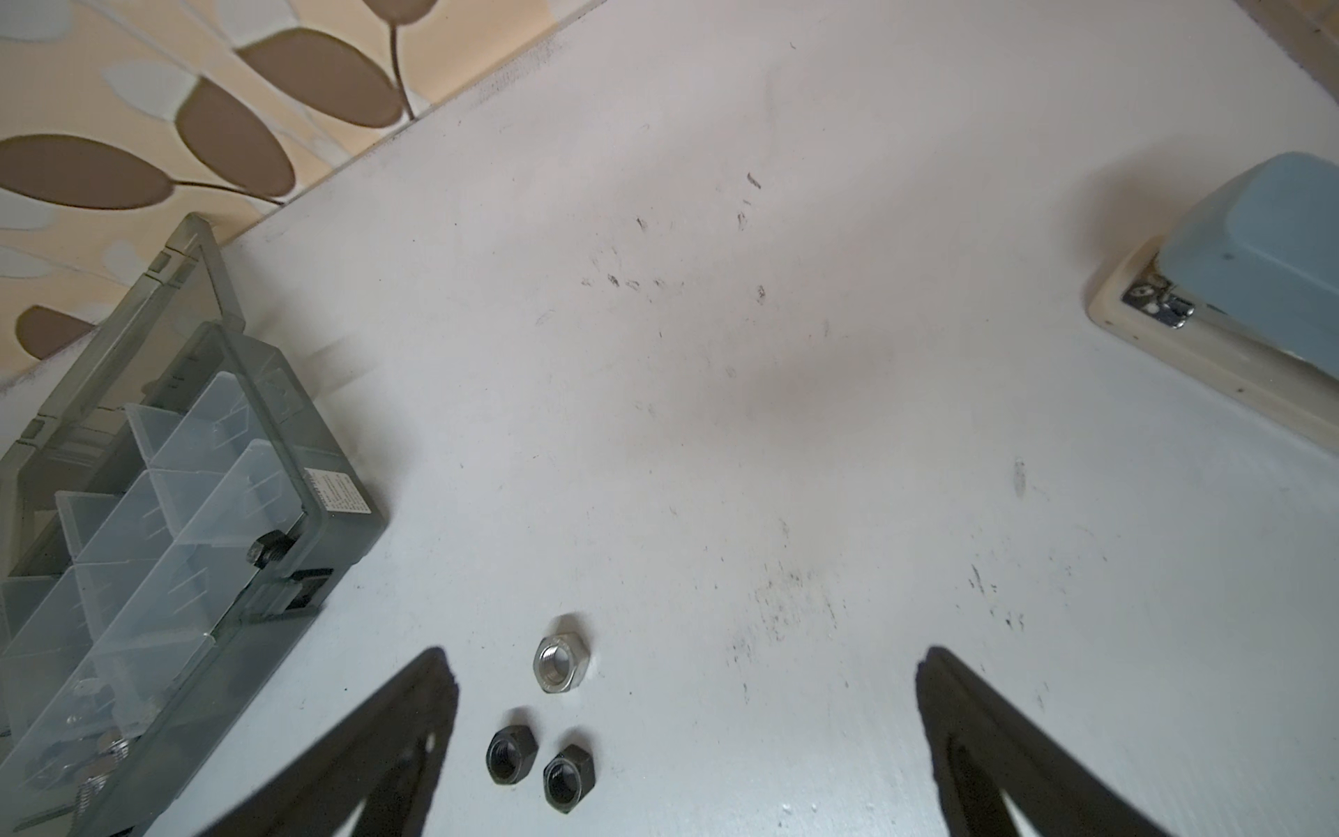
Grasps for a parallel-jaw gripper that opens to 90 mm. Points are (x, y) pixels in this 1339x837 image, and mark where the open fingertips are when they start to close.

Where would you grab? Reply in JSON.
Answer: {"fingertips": [[552, 610], [575, 714]]}

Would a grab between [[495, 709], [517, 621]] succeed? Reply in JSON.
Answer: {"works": false, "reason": "misses"}

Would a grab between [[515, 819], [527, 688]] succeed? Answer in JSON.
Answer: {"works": true}

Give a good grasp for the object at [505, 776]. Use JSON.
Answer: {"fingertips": [[501, 703], [531, 804]]}

